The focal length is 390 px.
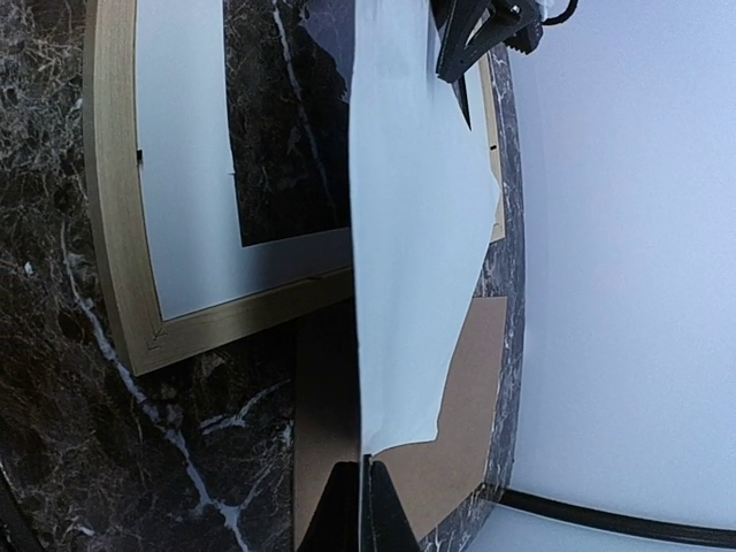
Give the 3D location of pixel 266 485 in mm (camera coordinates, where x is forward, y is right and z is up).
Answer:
(231, -61, -138)

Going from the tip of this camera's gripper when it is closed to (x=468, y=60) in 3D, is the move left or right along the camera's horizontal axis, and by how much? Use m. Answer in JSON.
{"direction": "right", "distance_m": 0.067}

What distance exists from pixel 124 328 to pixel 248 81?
15.4 cm

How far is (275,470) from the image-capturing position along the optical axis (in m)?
0.236

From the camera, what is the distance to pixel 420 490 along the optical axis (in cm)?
39.4

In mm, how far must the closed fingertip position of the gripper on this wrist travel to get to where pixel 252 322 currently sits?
116

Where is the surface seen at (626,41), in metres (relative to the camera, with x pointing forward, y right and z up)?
(0.467, 0.445, 0.389)

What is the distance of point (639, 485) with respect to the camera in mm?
571

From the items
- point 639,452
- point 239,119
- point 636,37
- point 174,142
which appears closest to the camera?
point 174,142

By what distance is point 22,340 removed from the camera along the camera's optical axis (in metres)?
0.123

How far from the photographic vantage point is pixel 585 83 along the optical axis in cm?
53.1

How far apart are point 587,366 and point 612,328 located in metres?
0.087

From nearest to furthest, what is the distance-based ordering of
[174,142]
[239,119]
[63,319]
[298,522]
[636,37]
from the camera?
[63,319] → [174,142] → [239,119] → [298,522] → [636,37]

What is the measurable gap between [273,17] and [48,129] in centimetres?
15.6

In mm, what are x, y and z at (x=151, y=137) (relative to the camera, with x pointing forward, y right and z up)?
(150, -91, 61)

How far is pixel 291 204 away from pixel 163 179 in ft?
0.304

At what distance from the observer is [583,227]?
23.22 inches

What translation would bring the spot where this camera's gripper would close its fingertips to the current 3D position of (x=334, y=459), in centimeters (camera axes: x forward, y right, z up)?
(18.5, -1.8, -8.7)

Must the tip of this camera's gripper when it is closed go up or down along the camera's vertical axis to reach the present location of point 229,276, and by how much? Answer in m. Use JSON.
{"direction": "up", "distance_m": 0.052}

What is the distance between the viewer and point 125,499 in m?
0.157

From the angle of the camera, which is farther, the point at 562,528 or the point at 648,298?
the point at 562,528

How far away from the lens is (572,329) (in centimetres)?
63.2

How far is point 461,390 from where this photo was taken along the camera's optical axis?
45.5cm

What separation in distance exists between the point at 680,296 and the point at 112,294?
0.730 m

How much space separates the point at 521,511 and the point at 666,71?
91.2 centimetres

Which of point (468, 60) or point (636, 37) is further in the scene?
point (636, 37)

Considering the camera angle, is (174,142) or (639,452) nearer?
(174,142)
